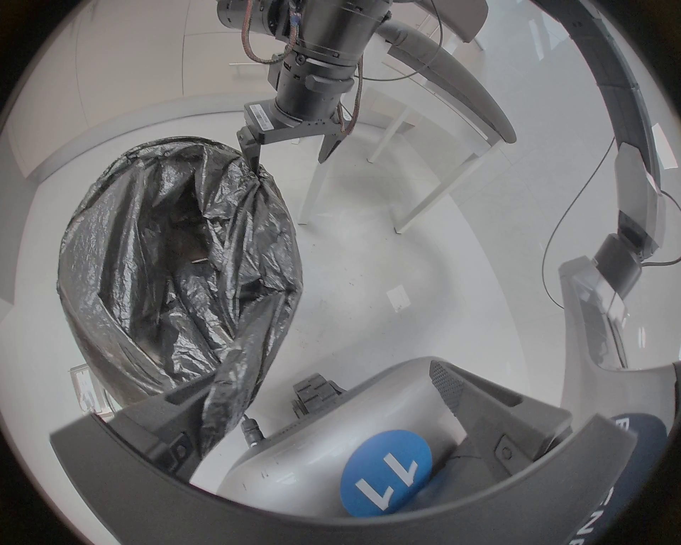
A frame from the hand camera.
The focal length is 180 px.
What is the distance between the surface at x=304, y=118 and the surface at x=357, y=199, measured point to point? Give it in mm. Use a full sentence.
Answer: A string stretched from the surface at x=304, y=118 to the surface at x=357, y=199 would measure 496 millimetres.
Work out which of the surface at x=304, y=118 and the surface at x=456, y=203 is closer to the camera. Use a full sentence.
Answer: Out of the surface at x=304, y=118 and the surface at x=456, y=203, closest to the camera is the surface at x=304, y=118.
Depth reading at the surface at x=471, y=270? Give it in mm. Use a full sentence.
Answer: The camera's distance to the surface at x=471, y=270 comes out to 763 millimetres.
What's the range from the camera to the surface at x=394, y=198? Give it in mm. Use a full sentence.
Answer: From the lens, the surface at x=394, y=198 is about 697 millimetres away.
At what distance from the camera does the surface at x=354, y=396 appear? Give it in mm. Use a full sentence.
Answer: From the viewpoint of this photo, the surface at x=354, y=396 is 177 millimetres away.
